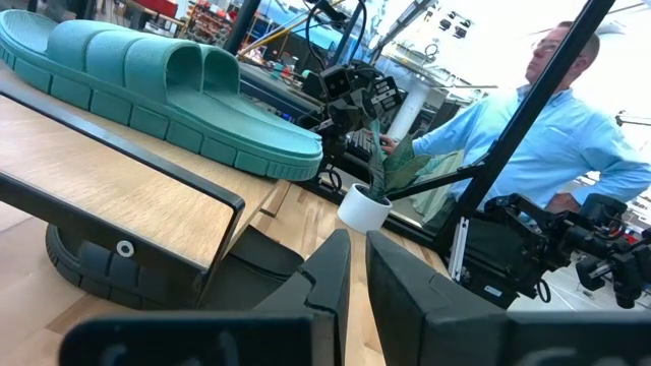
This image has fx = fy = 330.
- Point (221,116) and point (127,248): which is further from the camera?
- Point (221,116).
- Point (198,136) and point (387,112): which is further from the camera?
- Point (387,112).
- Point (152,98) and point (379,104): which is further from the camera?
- Point (379,104).
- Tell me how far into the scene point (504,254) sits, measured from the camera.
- About 80.9 centimetres from the camera.
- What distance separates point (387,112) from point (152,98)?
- That's roughly 41.7 centimetres.
